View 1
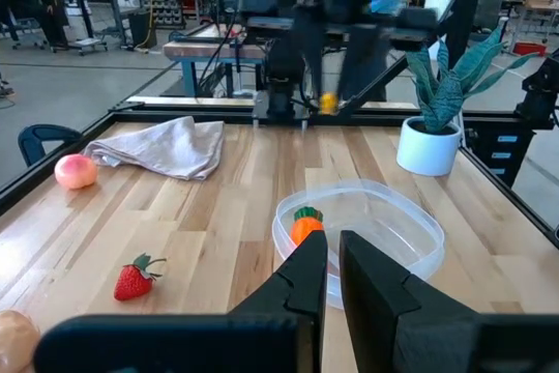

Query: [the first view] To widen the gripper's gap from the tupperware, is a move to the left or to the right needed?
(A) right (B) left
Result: (B)
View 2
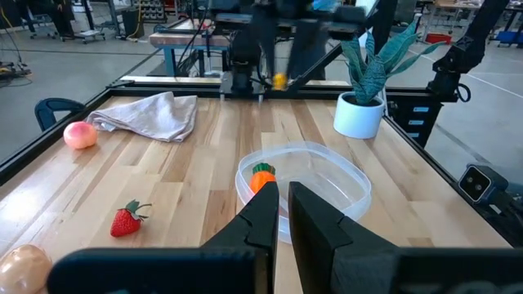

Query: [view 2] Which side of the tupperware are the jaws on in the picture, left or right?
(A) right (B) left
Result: (B)
